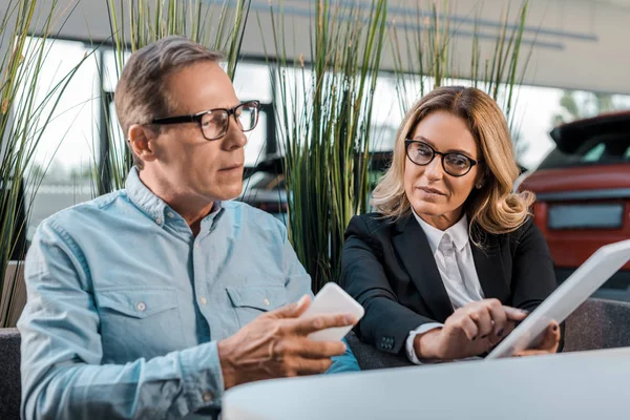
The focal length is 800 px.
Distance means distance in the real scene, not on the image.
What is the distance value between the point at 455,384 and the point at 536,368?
13cm

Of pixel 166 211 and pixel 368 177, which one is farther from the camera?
pixel 368 177

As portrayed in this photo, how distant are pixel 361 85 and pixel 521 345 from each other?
1.08 meters

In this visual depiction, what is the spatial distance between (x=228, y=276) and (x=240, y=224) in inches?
5.0

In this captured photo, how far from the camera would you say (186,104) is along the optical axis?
4.11 feet

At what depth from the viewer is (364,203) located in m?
2.09

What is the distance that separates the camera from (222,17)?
5.97 ft

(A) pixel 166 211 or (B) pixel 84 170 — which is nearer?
(A) pixel 166 211

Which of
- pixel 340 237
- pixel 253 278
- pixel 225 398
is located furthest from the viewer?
pixel 340 237

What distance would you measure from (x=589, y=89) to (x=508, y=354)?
9240 millimetres

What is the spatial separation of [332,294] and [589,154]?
3.69 m

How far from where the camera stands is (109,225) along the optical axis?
1.24 m

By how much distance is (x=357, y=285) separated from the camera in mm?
1610

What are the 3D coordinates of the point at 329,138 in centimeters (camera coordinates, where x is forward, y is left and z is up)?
(197, -3, 18)

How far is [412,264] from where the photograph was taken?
66.7 inches

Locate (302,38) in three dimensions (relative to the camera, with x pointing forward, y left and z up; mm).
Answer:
(7223, 109, 1555)

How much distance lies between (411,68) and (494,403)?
164 cm

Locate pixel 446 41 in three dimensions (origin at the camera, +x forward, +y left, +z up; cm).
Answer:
(221, -37, 47)

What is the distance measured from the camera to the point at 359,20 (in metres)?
2.07

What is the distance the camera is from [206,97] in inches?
49.7

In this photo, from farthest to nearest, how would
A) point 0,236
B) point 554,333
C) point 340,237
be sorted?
1. point 340,237
2. point 0,236
3. point 554,333

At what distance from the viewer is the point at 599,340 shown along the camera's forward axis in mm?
1667
